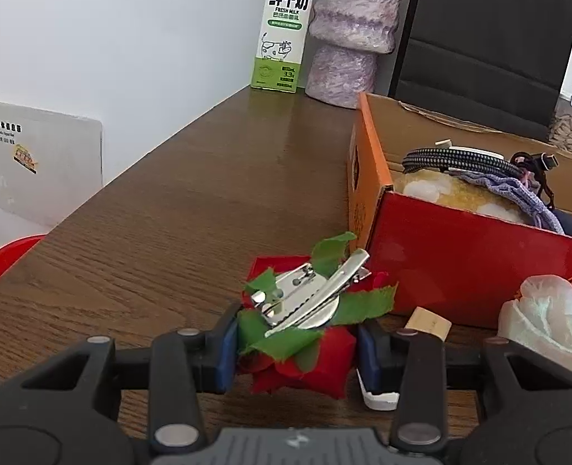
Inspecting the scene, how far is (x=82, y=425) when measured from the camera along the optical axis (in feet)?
0.192

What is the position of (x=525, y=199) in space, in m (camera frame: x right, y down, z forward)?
(0.139, -0.018, 0.212)

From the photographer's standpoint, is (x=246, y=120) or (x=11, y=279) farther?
(x=246, y=120)

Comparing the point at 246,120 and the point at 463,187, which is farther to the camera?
the point at 246,120

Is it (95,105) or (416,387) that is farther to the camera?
(95,105)

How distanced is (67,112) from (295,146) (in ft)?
2.223

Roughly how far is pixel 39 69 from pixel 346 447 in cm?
102.3

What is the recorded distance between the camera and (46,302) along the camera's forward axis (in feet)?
0.602

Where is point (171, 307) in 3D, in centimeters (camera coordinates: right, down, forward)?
(-5.7, 3.8, 20.0)

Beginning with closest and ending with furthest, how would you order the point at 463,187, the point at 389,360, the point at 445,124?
the point at 389,360 → the point at 463,187 → the point at 445,124

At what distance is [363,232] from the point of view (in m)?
0.215

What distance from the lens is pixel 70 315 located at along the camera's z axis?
18.1 cm

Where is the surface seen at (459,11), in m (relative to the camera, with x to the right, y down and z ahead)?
(0.251, -0.318, 0.501)

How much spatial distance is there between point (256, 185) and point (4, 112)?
92.3 cm

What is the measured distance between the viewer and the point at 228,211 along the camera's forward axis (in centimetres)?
29.1

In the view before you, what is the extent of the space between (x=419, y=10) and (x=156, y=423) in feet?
1.988

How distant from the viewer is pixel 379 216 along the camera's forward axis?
0.188m

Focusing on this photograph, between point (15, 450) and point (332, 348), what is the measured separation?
0.092 m

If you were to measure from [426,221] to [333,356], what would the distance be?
0.091 m

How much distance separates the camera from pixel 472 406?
16.8 cm

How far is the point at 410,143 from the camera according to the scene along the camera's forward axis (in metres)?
0.393

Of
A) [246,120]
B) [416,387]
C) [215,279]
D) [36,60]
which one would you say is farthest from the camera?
[36,60]

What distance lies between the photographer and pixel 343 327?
12.7 cm
